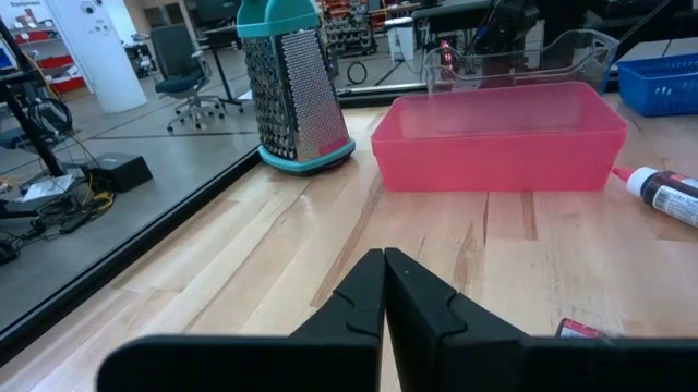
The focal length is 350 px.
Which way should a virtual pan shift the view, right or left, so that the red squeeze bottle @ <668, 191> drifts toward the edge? Left
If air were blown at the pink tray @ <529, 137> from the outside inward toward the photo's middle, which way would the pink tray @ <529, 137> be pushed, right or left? Left
